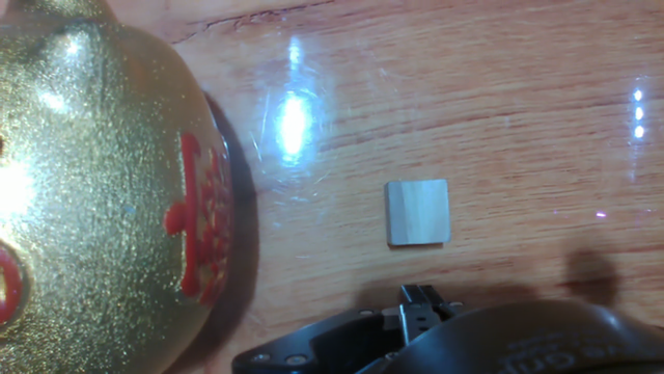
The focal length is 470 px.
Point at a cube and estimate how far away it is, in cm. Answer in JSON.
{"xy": [418, 212], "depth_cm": 21.8}
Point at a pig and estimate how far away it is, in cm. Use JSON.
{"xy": [104, 176], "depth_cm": 13.9}
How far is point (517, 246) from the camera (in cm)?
25.0
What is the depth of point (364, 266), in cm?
24.8
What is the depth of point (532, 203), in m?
0.251
